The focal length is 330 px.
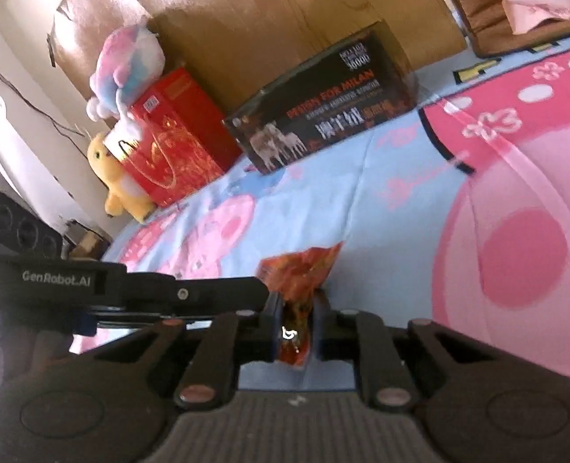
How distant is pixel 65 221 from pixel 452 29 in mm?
1074

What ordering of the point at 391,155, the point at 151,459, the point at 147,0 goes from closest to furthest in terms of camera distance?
the point at 151,459 → the point at 391,155 → the point at 147,0

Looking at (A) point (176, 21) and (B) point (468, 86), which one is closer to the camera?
(B) point (468, 86)

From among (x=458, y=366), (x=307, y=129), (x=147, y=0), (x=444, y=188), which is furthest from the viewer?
(x=147, y=0)

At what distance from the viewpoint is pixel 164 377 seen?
0.218ft

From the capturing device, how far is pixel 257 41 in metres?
0.456

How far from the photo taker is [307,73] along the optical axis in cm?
28.5

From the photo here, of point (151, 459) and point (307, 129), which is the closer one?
point (151, 459)

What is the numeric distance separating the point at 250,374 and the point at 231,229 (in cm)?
18.3

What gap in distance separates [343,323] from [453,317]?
0.182 ft

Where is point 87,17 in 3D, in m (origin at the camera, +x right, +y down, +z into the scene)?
(-0.418, -0.441, 0.490)

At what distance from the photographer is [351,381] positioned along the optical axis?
0.128 meters

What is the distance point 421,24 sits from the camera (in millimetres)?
359

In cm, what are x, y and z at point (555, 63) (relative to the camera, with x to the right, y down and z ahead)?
(21.6, -13.2, 17.1)

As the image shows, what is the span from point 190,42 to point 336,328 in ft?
1.850

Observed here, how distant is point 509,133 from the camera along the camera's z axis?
16.4 centimetres

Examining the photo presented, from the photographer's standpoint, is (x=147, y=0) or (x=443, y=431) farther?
(x=147, y=0)

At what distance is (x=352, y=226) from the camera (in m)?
0.205

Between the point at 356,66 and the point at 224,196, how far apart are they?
235mm

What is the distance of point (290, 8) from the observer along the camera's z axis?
39.8cm

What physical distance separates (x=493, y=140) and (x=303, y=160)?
20.9 cm

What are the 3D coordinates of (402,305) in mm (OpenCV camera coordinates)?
(52, 33, 139)

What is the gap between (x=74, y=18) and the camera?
1.628 feet
